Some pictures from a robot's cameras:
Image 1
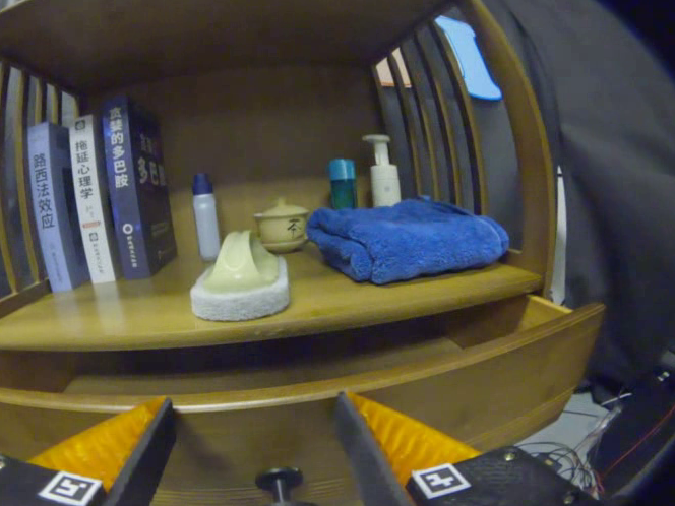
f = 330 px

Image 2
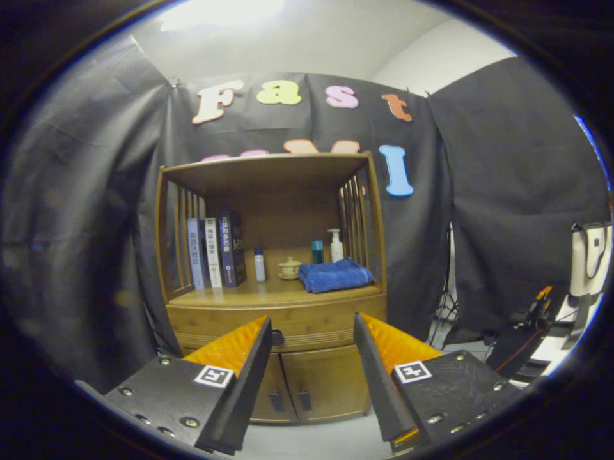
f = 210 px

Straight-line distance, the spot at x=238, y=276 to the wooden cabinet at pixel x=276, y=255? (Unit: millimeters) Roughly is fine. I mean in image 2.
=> About 198 mm.
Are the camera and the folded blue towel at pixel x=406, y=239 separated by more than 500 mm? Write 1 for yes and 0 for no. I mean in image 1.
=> 0
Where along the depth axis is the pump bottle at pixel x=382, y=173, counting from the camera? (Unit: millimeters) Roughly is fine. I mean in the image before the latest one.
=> About 511 mm.
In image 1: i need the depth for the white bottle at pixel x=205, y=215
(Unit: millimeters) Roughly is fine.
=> About 434 mm.
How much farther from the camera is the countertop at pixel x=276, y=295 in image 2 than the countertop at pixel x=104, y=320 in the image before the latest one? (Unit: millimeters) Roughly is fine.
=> 290 mm.
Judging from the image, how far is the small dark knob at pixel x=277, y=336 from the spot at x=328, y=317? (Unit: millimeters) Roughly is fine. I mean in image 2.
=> About 126 mm.
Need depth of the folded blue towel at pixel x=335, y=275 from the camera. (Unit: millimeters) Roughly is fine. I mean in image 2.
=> About 514 mm.
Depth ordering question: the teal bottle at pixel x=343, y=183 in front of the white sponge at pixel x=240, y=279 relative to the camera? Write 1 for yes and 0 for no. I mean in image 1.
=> 0
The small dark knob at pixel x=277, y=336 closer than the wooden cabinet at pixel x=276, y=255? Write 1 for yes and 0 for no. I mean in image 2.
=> 1
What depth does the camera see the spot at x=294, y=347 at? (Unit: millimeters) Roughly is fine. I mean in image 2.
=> About 424 mm.
